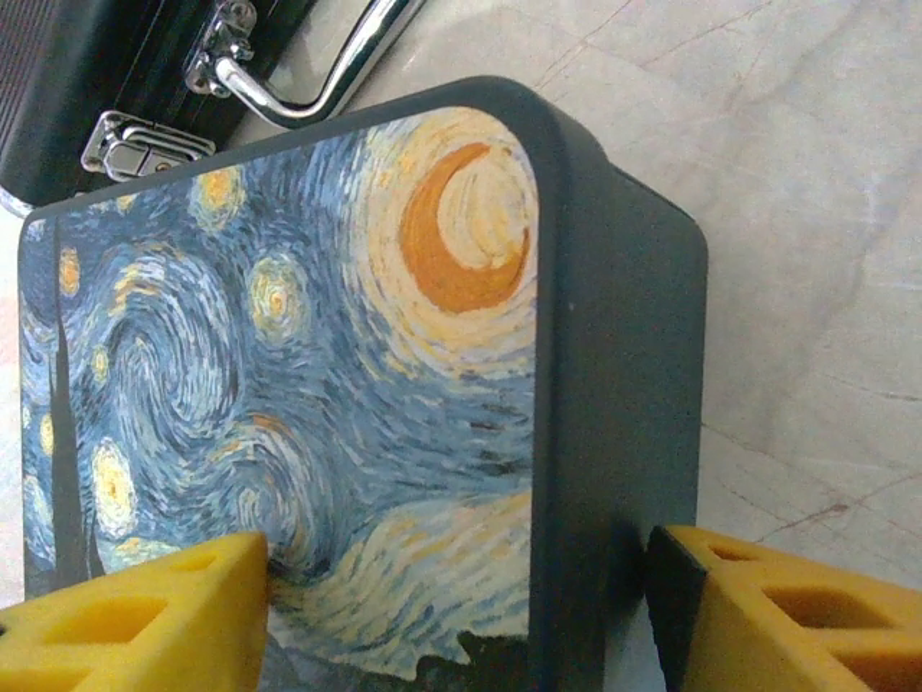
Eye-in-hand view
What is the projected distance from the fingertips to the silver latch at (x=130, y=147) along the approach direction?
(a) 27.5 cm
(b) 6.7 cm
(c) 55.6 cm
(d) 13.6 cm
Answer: d
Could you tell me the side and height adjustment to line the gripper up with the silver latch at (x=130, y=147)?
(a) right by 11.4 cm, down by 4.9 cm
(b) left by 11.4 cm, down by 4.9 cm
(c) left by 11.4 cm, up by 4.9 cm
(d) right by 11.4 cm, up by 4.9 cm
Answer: c
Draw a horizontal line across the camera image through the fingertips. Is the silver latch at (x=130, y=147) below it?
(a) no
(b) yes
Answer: a
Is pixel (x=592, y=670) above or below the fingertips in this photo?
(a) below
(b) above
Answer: a
